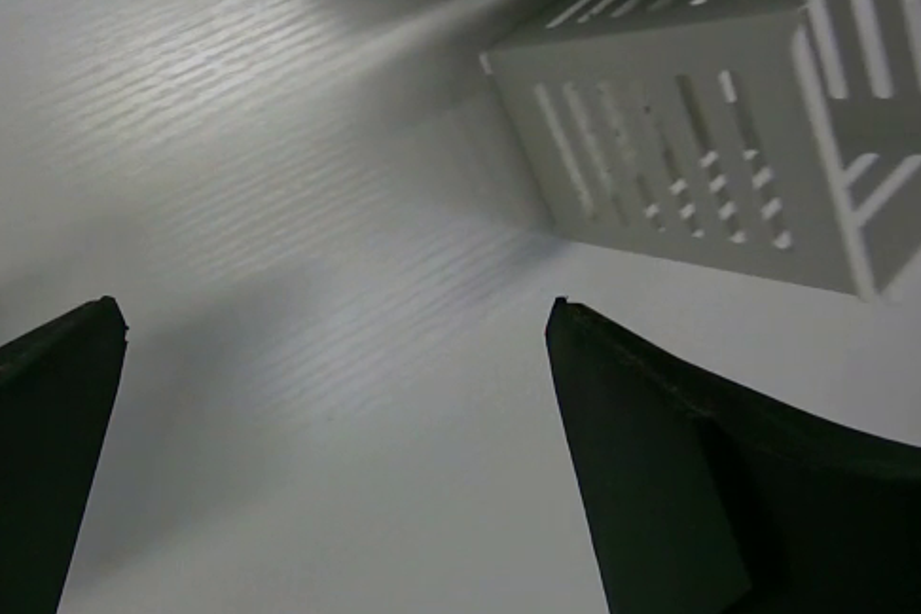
1. Which lateral direction should the end effector move to get clear of the white bin @ (734, 99)?
Left
2. moving the gripper 1.5 inches forward: do the fingertips end up short of the white bin @ (734, 99)? (yes/no)
Yes
